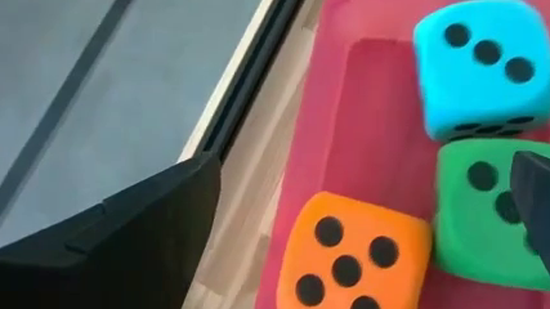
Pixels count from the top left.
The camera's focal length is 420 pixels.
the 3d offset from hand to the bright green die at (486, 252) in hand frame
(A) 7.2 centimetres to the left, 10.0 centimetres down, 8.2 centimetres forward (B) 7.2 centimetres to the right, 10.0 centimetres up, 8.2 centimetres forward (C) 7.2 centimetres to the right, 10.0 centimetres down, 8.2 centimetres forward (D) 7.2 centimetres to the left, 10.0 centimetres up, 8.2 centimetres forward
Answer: C
